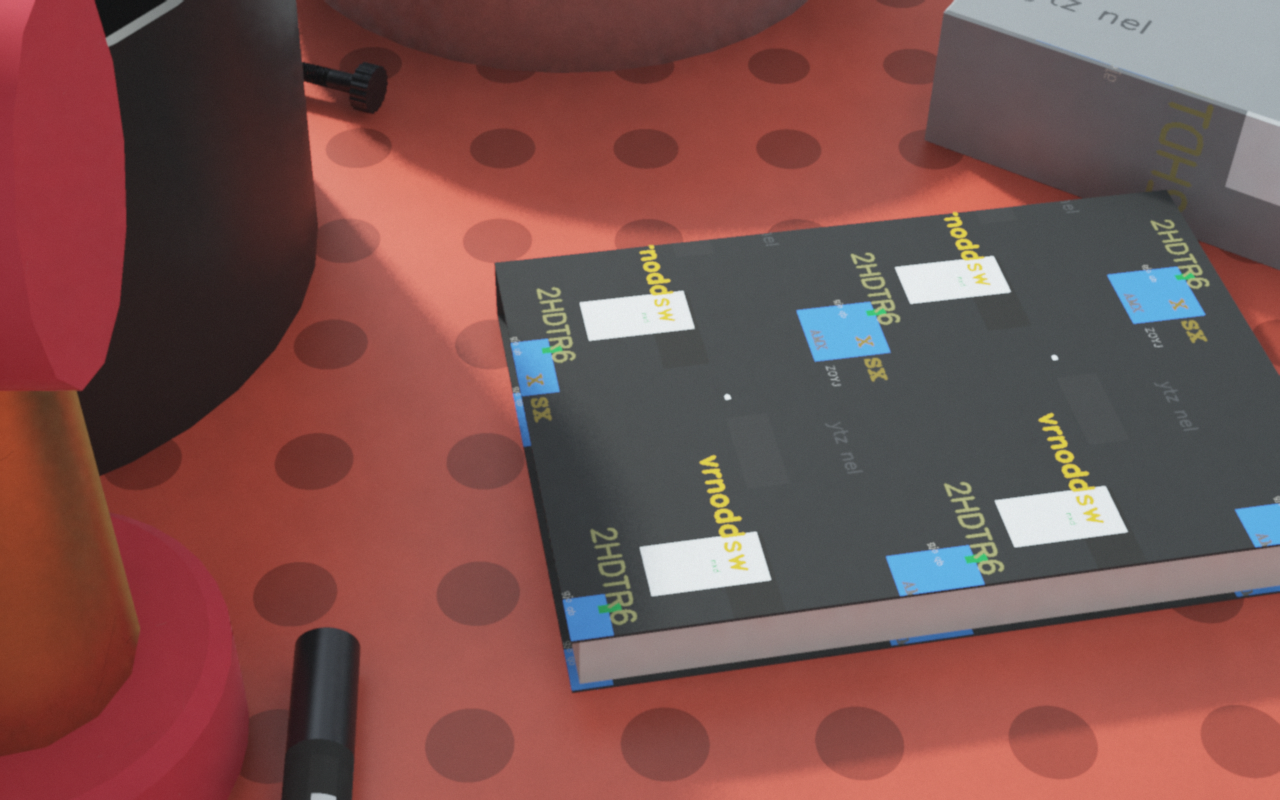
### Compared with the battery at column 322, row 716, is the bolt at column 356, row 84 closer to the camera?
no

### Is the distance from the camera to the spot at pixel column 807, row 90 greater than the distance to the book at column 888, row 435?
yes

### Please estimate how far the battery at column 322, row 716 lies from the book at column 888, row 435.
~15 cm

